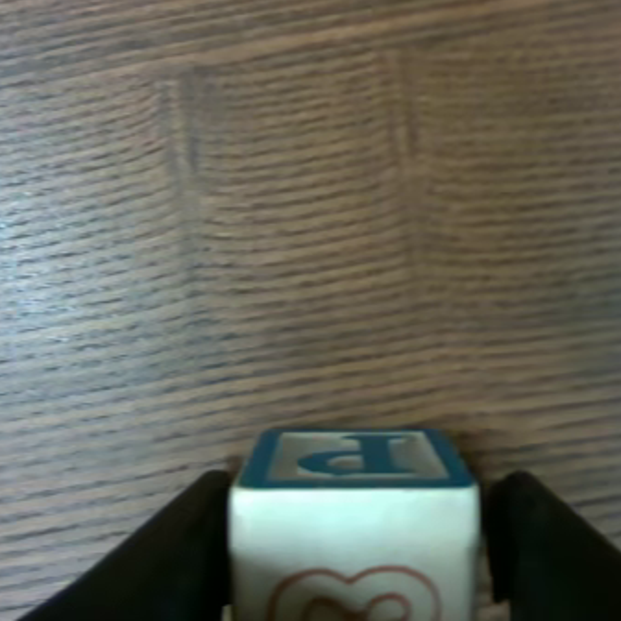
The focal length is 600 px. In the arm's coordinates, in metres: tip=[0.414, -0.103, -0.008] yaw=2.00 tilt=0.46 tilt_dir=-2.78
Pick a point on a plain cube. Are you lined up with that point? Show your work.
Plain cube: pixel (353, 529)
Spot straight below the gripper: (369, 501)
Gap right in the image ≈ -0.002 m
Gap up in the image ≈ 0.004 m
Image right, in the arm's axes = (cos(yaw), sin(yaw)) = (cos(2.00), sin(2.00)) = (-0.416, 0.909)
Image up, in the arm's axes = (-sin(yaw), cos(yaw)) = (-0.909, -0.416)
Move = gap right × image right + gap up × image up = -0.002 × (-0.416, 0.909) + 0.004 × (-0.909, -0.416) = (-0.003, -0.003) m
New position = tip + move = (0.414, -0.103) + (-0.003, -0.003) = (0.411, -0.106) m
Distance to move = √((-0.003)² + (-0.003)²) = 0.004 m
Lined up (within 0.02 m)? 0.004 < 0.02, so yes
